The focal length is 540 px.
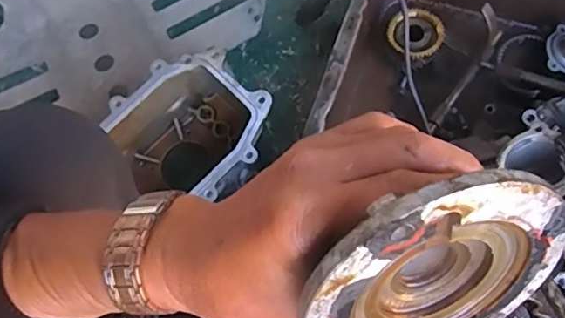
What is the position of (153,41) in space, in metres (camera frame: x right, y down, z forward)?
(-0.183, -0.170, 0.834)

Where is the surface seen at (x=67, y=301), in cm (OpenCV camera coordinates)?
(-9.9, 6.8, 26.7)

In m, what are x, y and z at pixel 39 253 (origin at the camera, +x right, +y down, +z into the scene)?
(-0.114, 0.046, 0.275)

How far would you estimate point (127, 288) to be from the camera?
248 millimetres

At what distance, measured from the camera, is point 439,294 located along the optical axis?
8.93 inches

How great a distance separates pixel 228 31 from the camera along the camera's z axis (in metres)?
0.821

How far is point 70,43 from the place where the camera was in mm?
873

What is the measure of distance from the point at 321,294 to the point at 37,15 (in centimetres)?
85.1

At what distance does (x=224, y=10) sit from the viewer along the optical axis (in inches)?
33.36

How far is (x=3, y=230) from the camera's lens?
282 mm

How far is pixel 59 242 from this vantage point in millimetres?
277

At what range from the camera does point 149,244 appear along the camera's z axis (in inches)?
9.87

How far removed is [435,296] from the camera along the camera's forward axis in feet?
0.746
